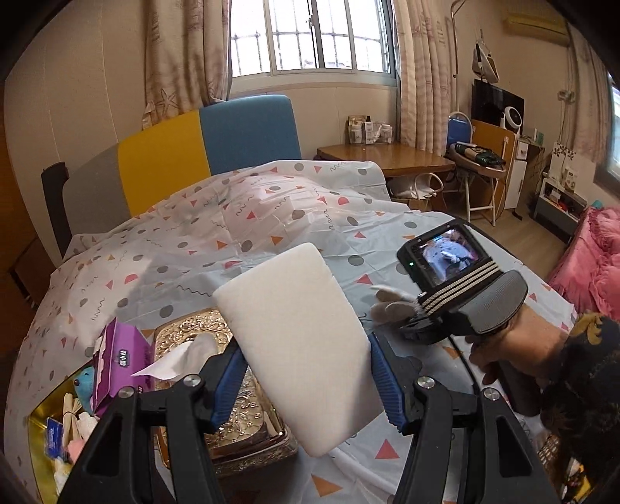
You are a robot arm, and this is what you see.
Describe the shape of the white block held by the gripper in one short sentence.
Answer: It is a rectangular block with rounded corners.
Is point column 385, row 235 more in the foreground than the white foam sponge block near column 298, row 341? Reply YES or NO.
Answer: NO
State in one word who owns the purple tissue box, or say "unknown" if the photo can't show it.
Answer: Unknown
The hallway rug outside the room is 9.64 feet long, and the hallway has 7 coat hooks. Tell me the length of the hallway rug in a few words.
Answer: 9.64 feet
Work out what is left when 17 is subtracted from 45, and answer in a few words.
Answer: 28 is left
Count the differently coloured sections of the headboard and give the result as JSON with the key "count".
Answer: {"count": 3}
